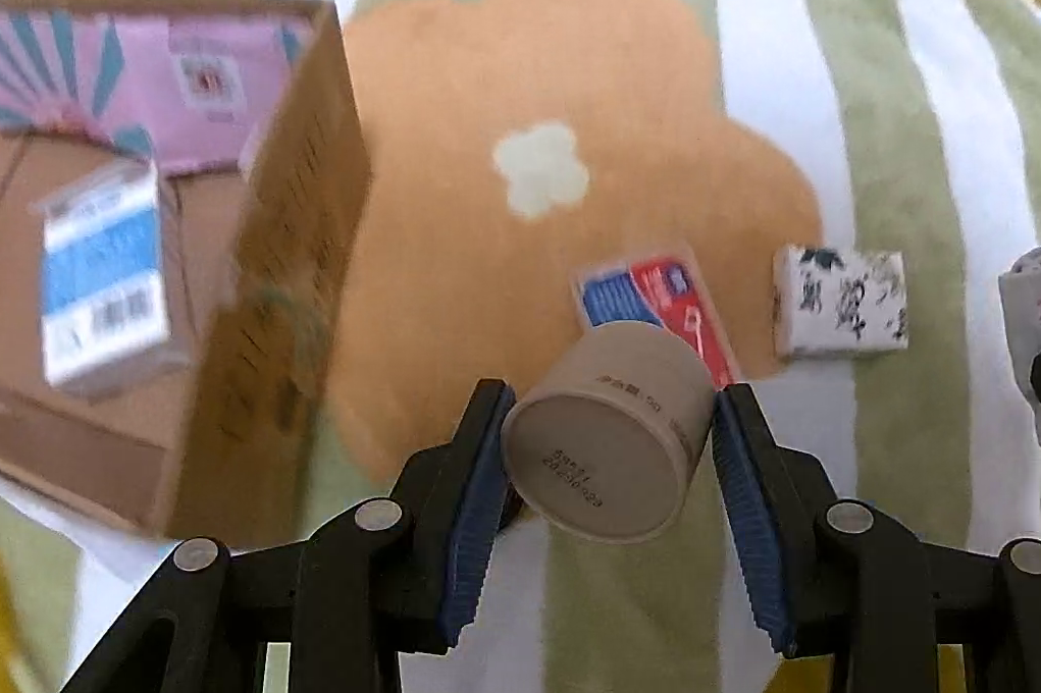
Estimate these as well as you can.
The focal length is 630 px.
> To grab the white tissue pack from the side while staying clear of the blue-and-white packet seen at (106, 286), approach from its left or right side, camera's view?
right
> Shove the beige cardboard tube away from the white tissue pack: does it go left or right in this picture?
left
> Working right-to-left across the frame, which of the beige cardboard tube and the blue-and-white packet seen at (106, 286) gets handled last, the beige cardboard tube or the blue-and-white packet seen at (106, 286)?
the blue-and-white packet
> If this were one lens of a stereo pair, which would show the smaller disparity between left and right images: the white tissue pack or the beige cardboard tube?
the white tissue pack
> Sweeping upward from the bottom border of the picture, would the beige cardboard tube be reached after the blue-and-white packet seen at (106, 286)?
no
